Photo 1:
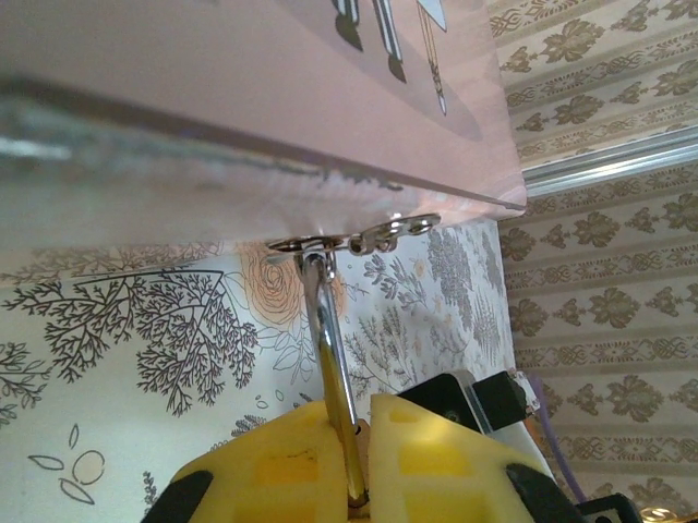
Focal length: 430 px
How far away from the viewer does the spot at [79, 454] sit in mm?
Estimated at 97 millimeters.
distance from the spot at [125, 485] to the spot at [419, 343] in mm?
About 228 millimeters, straight-line.
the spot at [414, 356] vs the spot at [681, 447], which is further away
The spot at [681, 447] is farther.
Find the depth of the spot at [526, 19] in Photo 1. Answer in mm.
I'd say 512 millimeters.
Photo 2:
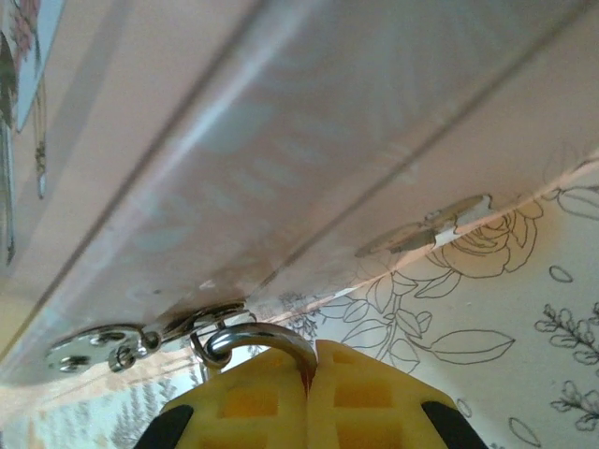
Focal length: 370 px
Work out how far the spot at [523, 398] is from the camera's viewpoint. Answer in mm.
About 83 millimeters.
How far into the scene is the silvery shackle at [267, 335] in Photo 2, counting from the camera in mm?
77 millimeters.
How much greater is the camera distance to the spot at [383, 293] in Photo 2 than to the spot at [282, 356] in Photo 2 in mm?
26 millimeters.
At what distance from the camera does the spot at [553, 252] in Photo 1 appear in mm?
763 millimeters.
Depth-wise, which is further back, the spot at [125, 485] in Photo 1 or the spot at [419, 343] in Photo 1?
Farther: the spot at [419, 343] in Photo 1
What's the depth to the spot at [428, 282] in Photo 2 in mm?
Looks like 100 millimeters.
